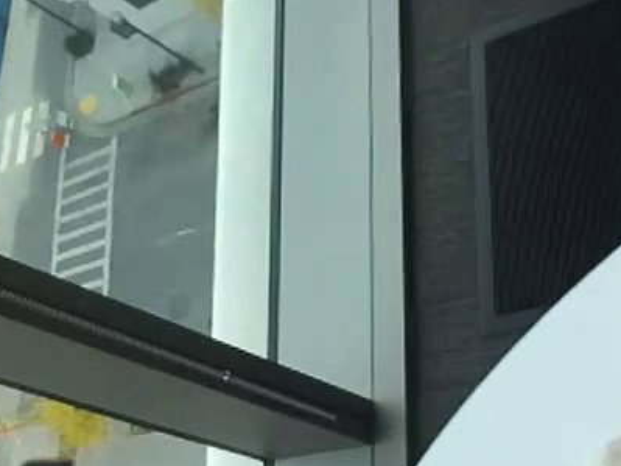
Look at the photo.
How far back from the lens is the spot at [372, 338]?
63 inches.
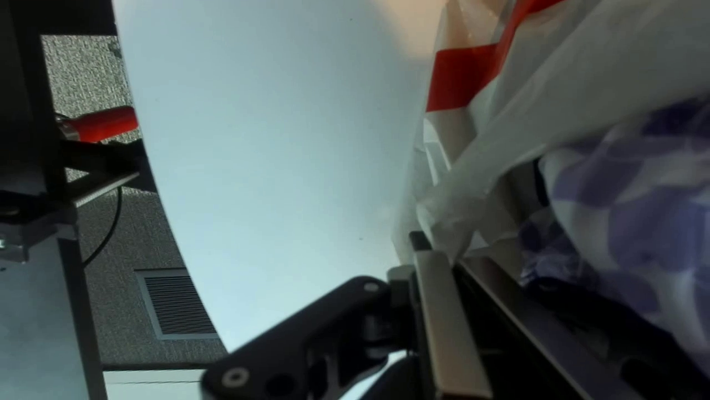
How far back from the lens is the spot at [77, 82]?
37 inches.
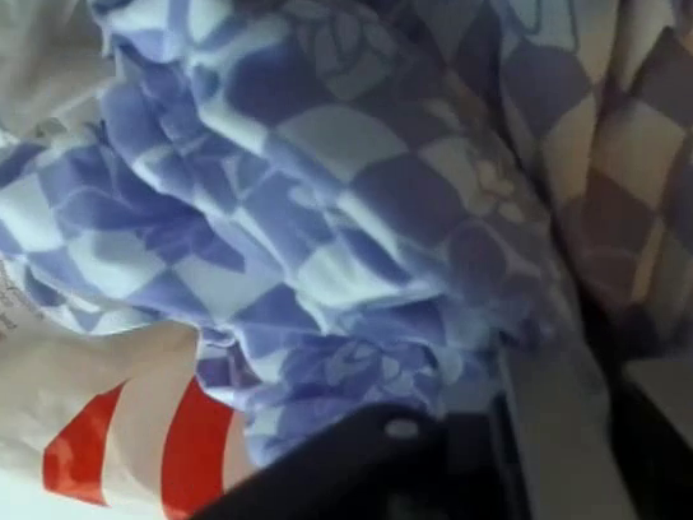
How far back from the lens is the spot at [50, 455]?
13 inches.
